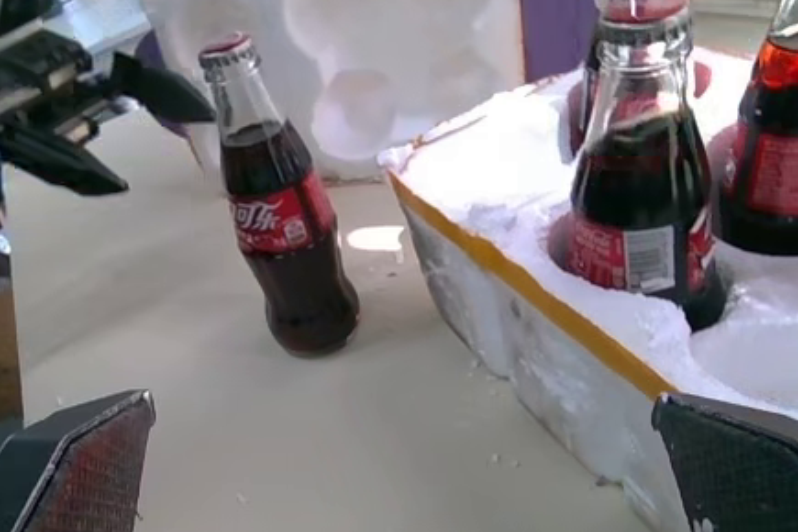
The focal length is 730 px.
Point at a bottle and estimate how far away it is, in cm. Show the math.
Position in the image: (285, 219)
Edges: (235, 35), (319, 352)
Span in pixels = √((319 − 235)² + (352 − 35)²) = 328 px
True span ≈ 17.3 cm
Distance from the camera = focal length × true span / span in pixels = 730 × 17.3 / 328 = 38.5 cm
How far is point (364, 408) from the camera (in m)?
0.395
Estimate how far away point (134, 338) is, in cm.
49.6
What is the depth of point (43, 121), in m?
0.432
